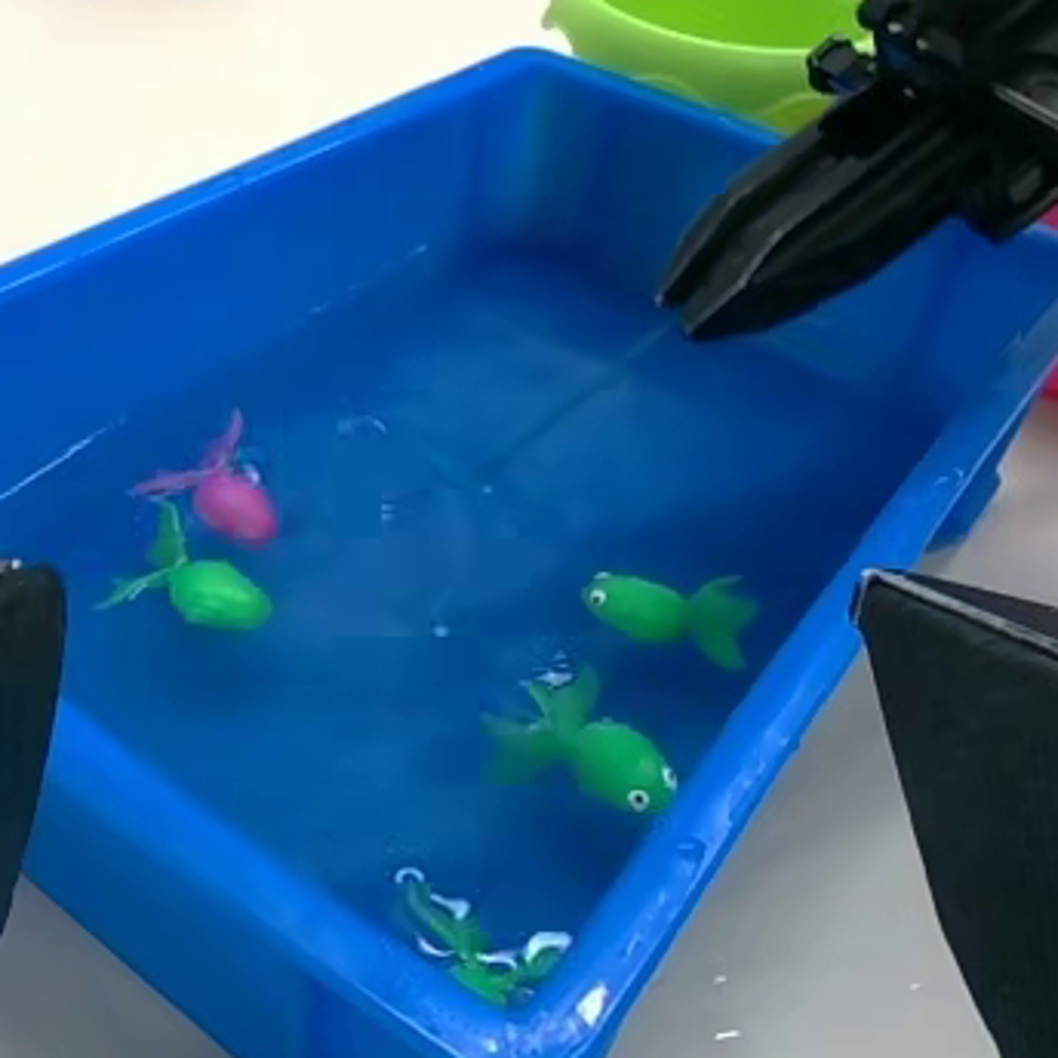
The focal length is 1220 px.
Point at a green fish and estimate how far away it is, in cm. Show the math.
Position in the image: (625, 601)
Edge pixels: (600, 619), (745, 623)
Span in the image = sqrt((745 - 600)^2 + (623 - 619)^2) = 145 px
Physical span: about 3.5 cm
Depth = focal length * physical span / span in the image = 1220 * 3.5 / 145 = 29.4 cm
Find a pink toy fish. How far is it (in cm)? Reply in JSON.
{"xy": [229, 493], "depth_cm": 31.0}
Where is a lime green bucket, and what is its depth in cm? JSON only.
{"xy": [727, 59], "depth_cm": 38.5}
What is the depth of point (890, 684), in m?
0.097
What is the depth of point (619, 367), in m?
0.395
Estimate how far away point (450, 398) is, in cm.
37.4
